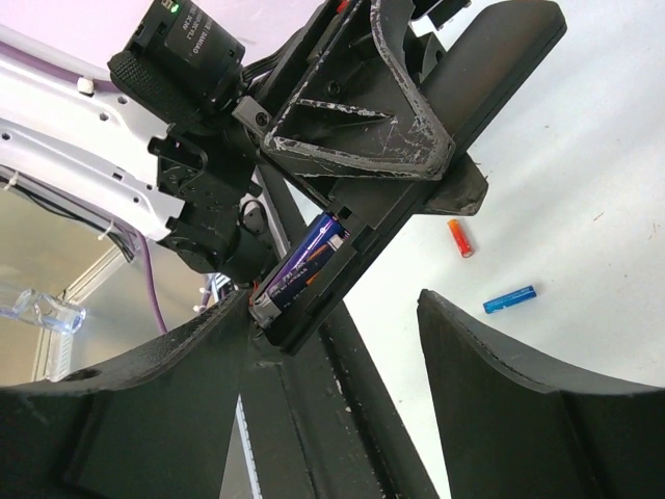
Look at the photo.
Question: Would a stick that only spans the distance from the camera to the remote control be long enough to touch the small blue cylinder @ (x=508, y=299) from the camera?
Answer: no

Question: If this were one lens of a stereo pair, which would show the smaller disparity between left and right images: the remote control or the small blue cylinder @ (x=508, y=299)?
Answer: the small blue cylinder

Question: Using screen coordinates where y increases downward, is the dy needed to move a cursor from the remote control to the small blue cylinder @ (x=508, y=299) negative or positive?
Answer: positive

